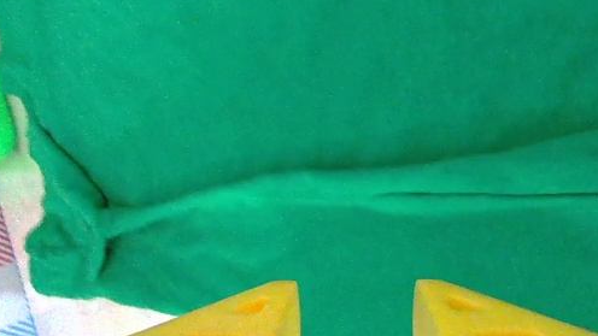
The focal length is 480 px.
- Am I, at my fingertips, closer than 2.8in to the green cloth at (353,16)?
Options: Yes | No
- No
